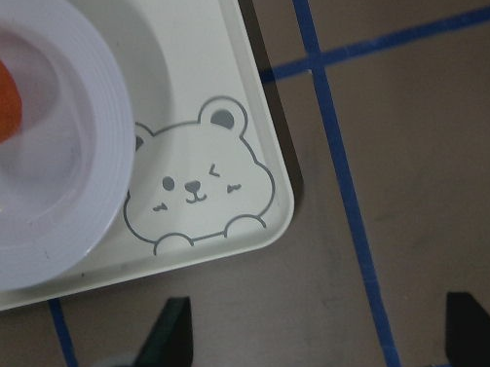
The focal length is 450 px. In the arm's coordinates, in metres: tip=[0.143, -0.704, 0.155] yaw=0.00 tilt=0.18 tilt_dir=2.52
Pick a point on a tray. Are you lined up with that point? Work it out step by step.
Tray: pixel (209, 196)
Spot straight below the gripper: (333, 224)
Gap right in the picture ~ -0.088 m
Gap up in the picture ~ 0.020 m
Picture right, in the arm's axes = (cos(yaw), sin(yaw)) = (cos(0.00), sin(0.00)) = (1.000, 0.000)
Picture up, in the arm's axes = (-sin(yaw), cos(yaw)) = (0.000, 1.000)
Move = gap right * picture right + gap up * picture up = -0.088 * (1.000, 0.000) + 0.020 * (0.000, 1.000) = (-0.088, 0.020) m
New position = tip + move = (0.143, -0.704) + (-0.088, 0.020) = (0.055, -0.684) m
Distance to move = sqrt((-0.088)**2 + 0.020**2) = 0.090 m
Lined up (within 0.02 m)? 0.090 >= 0.02, so no
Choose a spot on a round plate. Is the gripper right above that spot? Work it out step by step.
Round plate: pixel (48, 189)
Spot straight below the gripper: (333, 224)
Gap right in the picture ~ -0.213 m
Gap up in the picture ~ 0.026 m
Picture right, in the arm's axes = (cos(yaw), sin(yaw)) = (cos(0.00), sin(0.00)) = (1.000, 0.000)
Picture up, in the arm's axes = (-sin(yaw), cos(yaw)) = (0.000, 1.000)
Move = gap right * picture right + gap up * picture up = -0.213 * (1.000, 0.000) + 0.026 * (0.000, 1.000) = (-0.213, 0.026) m
New position = tip + move = (0.143, -0.704) + (-0.213, 0.026) = (-0.070, -0.678) m
Distance to move = sqrt((-0.213)**2 + 0.026**2) = 0.215 m
Lined up (within 0.02 m)? 0.215 >= 0.02, so no
